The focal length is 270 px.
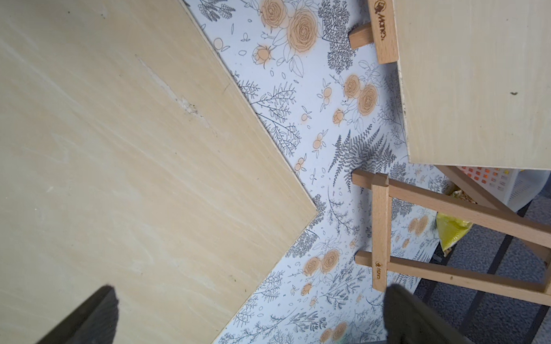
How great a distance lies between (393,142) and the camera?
1.497ft

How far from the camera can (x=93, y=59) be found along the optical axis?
0.576ft

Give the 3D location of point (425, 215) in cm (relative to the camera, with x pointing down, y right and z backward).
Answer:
(8.1, 31.0, -62.5)

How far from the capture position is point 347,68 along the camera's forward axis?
0.338 metres

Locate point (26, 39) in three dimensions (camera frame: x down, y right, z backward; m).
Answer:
(-0.078, -0.159, -0.151)

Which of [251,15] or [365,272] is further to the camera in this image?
[365,272]

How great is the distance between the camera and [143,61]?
7.70 inches

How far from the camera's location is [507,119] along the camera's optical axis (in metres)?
0.303

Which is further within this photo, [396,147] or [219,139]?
[396,147]

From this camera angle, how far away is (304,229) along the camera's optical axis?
0.382 m

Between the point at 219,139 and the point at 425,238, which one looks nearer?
the point at 219,139

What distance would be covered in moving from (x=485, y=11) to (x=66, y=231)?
1.272ft

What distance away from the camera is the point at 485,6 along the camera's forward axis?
24.0 cm

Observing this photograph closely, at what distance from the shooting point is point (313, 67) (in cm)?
30.4

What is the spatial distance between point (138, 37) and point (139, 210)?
137 millimetres

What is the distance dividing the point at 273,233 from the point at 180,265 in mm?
116

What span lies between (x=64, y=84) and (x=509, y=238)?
88.4 centimetres

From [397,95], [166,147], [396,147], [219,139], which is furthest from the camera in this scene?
[396,147]

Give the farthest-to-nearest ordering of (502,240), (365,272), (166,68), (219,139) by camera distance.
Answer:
(502,240) > (365,272) > (219,139) > (166,68)

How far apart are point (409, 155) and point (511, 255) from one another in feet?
1.664

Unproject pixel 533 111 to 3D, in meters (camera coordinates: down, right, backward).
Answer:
(-0.057, 0.246, -0.287)

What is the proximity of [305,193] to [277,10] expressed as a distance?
203 mm

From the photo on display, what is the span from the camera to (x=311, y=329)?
0.496 meters
